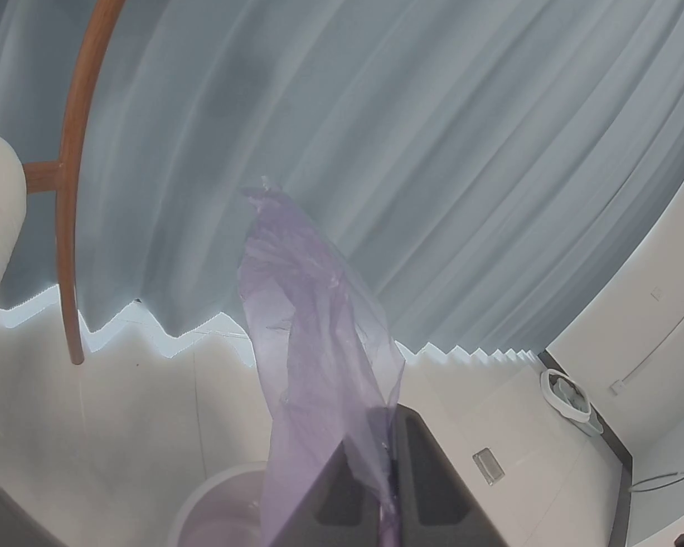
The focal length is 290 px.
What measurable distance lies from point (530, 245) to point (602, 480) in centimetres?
149.3

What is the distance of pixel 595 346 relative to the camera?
5.450 feet

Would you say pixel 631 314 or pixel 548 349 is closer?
pixel 631 314

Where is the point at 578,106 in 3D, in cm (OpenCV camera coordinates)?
(60.9, -44.1, 53.2)

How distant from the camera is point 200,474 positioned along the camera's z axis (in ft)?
1.488

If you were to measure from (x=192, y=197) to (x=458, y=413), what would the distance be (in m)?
1.068

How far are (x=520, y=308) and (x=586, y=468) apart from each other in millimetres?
1012

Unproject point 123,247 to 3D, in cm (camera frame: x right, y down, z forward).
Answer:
(-41.3, -4.5, 48.1)

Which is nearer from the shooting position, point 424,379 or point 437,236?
point 437,236

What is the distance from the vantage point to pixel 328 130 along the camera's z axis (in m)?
0.499

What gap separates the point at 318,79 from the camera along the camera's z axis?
39.3cm

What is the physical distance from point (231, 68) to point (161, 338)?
1.942 feet

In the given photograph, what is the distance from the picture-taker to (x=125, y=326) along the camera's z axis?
601 mm

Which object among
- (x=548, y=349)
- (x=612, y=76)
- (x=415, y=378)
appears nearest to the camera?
(x=612, y=76)

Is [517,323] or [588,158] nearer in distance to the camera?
[588,158]

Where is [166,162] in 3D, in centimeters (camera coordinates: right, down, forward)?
(-31.1, -18.8, 45.2)

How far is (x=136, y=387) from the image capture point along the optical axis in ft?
1.696

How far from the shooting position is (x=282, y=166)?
1.673 feet

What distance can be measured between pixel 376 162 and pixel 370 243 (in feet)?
0.859

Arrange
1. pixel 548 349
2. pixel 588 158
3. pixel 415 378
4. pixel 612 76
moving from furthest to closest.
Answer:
pixel 548 349 > pixel 415 378 > pixel 588 158 > pixel 612 76

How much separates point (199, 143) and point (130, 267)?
0.301 metres

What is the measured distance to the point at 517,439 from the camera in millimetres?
1001

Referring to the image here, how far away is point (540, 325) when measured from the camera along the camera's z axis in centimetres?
149.4
